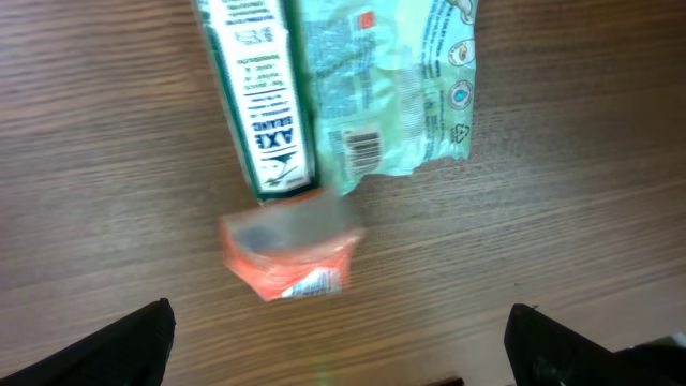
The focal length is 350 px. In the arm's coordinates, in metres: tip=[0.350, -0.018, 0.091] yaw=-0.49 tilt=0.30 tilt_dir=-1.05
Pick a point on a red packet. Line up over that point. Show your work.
Red packet: pixel (292, 240)
Going straight down, the gripper lands at: (298, 184)
Offset right in the picture: about -0.006 m
Offset up in the picture: about -0.017 m
Picture right, in the arm's axes = (cos(yaw), sin(yaw)) = (cos(-0.49), sin(-0.49)) = (0.882, -0.471)
Picture up, in the arm's axes = (-sin(yaw), cos(yaw)) = (0.471, 0.882)
Move = offset right * picture right + offset up * picture up = -0.006 * (0.882, -0.471) + (-0.017) * (0.471, 0.882) = (-0.013, -0.012) m
Goal = tip + move = (0.350, -0.018) + (-0.013, -0.012) = (0.337, -0.030) m
Length of the move = sqrt((-0.013)^2 + (-0.012)^2) = 0.018 m
Lined up to begin with (within 0.02 m)? 0.018 < 0.02, so yes
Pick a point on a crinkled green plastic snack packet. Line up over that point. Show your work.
Crinkled green plastic snack packet: pixel (389, 58)
Going straight down, the gripper lands at: (298, 184)
Offset right in the picture: about 0.039 m
Offset up in the picture: about 0.050 m
Picture right, in the arm's axes = (cos(yaw), sin(yaw)) = (cos(-0.49), sin(-0.49)) = (0.882, -0.471)
Picture up, in the arm's axes = (-sin(yaw), cos(yaw)) = (0.471, 0.882)
Move = offset right * picture right + offset up * picture up = 0.039 * (0.882, -0.471) + 0.050 * (0.471, 0.882) = (0.058, 0.026) m
Goal = tip + move = (0.350, -0.018) + (0.058, 0.026) = (0.408, 0.008) m
Length of the move = sqrt(0.058^2 + 0.026^2) = 0.064 m
Lined up to begin with (within 0.02 m)? 0.064 >= 0.02, so no
